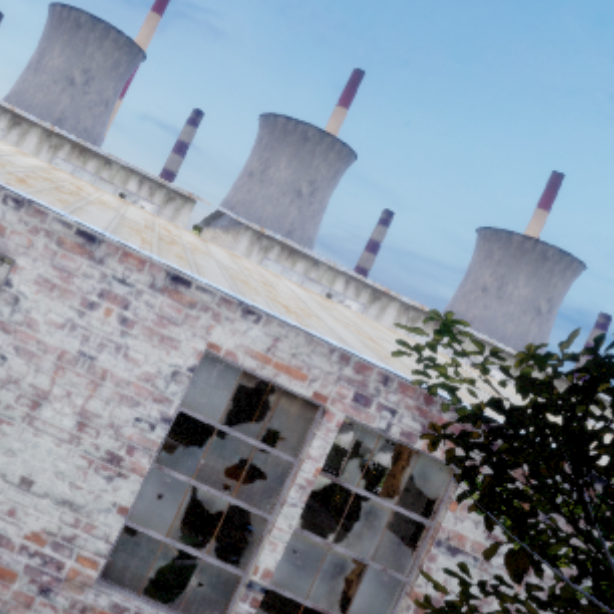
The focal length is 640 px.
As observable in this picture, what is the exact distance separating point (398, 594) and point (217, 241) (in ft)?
95.3

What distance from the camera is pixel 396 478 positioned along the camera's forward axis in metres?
12.5

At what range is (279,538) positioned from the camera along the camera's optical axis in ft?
28.0

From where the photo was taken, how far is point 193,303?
790 centimetres

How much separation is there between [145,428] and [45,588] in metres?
2.24

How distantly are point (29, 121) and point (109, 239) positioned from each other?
23299mm

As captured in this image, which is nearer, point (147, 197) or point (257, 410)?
point (257, 410)

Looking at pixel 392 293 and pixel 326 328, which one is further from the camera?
pixel 392 293

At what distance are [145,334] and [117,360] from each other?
0.47m

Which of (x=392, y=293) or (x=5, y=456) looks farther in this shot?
(x=392, y=293)

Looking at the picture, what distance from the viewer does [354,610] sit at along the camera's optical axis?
485 inches

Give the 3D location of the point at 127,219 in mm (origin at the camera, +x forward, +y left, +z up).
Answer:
(9908, 2909, 1404)

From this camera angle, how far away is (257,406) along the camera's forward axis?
21.1m

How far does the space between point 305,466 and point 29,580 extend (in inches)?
143

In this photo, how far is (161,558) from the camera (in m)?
9.52

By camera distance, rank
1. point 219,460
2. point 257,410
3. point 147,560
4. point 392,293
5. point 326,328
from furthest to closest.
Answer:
point 392,293, point 257,410, point 219,460, point 147,560, point 326,328

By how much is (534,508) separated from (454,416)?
1.72 metres

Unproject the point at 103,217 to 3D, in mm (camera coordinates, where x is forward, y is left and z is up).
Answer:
(8649, 2896, 1260)

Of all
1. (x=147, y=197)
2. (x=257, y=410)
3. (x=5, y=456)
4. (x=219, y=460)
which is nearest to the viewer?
(x=5, y=456)

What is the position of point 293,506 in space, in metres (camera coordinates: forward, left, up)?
(8.55, 0.26, -2.43)

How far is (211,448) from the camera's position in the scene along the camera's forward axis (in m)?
18.1

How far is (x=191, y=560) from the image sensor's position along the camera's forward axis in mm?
9662

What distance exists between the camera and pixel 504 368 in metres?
4.56
